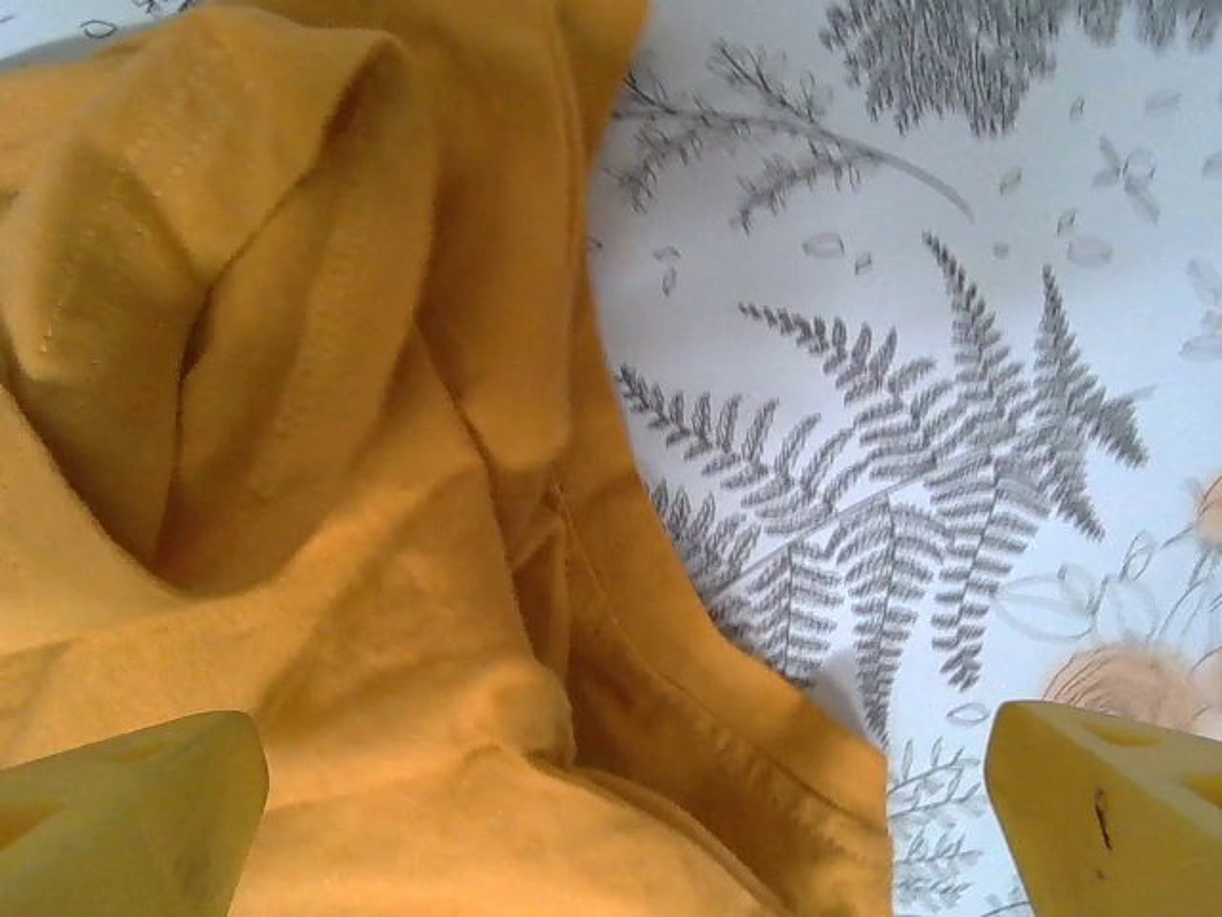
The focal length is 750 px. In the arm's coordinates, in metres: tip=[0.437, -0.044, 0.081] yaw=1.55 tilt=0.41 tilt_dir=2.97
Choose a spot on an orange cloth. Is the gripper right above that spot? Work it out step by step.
Orange cloth: at (319, 488)
Where the gripper would land: (601, 618)
Offset right in the image ~ -0.046 m
Offset up in the image ~ 0.030 m
Image right, in the arm's axes = (cos(yaw), sin(yaw)) = (cos(1.55), sin(1.55)) = (0.021, 1.000)
Image up, in the arm's axes = (-sin(yaw), cos(yaw)) = (-1.000, 0.021)
Move = offset right * image right + offset up * image up = -0.046 * (0.021, 1.000) + 0.030 * (-1.000, 0.021) = (-0.031, -0.045) m
Goal = tip + move = (0.437, -0.044) + (-0.031, -0.045) = (0.406, -0.089) m
Distance to move = sqrt((-0.031)**2 + (-0.045)**2) = 0.055 m
Lined up (within 0.02 m)? 0.055 >= 0.02, so no
